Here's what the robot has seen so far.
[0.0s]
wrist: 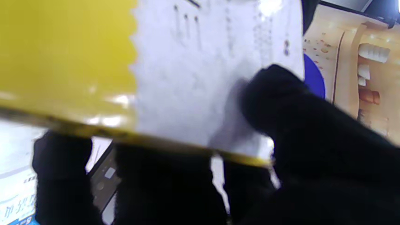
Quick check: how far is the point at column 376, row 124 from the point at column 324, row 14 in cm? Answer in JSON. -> {"answer_cm": 33.1}
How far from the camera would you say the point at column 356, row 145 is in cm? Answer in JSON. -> {"answer_cm": 6.4}
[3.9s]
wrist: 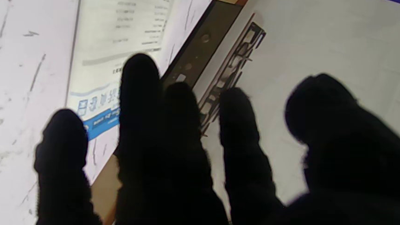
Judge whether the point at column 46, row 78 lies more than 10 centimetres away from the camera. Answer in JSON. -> {"answer": true}
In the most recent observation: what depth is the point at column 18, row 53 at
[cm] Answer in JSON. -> {"answer_cm": 19.9}
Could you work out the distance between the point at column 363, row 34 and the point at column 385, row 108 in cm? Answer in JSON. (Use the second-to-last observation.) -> {"answer_cm": 21.8}
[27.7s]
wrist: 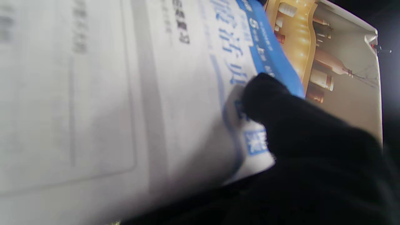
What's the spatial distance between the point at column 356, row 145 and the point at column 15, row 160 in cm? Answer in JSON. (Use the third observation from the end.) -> {"answer_cm": 33.3}
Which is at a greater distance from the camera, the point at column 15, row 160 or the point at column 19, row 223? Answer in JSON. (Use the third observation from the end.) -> {"answer": "point at column 19, row 223"}
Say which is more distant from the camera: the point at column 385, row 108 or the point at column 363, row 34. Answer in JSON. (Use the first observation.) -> {"answer": "point at column 363, row 34"}
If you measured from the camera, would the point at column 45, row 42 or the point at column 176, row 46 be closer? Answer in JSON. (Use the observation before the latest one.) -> {"answer": "point at column 45, row 42"}
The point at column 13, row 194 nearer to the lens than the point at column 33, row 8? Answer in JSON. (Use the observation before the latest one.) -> {"answer": false}
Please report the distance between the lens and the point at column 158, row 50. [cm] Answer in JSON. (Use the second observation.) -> {"answer_cm": 44.4}
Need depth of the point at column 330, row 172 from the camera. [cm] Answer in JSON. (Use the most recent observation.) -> {"answer_cm": 5.0}
